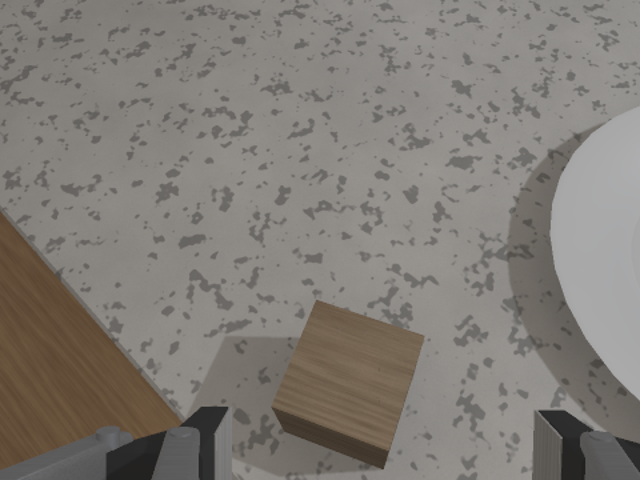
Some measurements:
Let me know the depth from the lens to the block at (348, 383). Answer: 0.203 m
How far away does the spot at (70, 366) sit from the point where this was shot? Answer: 0.978 m
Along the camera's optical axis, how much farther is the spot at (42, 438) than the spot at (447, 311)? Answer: 0.663 m
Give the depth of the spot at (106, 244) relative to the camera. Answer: 0.286 m
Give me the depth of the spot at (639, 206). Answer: 0.274 m
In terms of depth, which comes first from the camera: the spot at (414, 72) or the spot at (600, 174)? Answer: The spot at (600, 174)
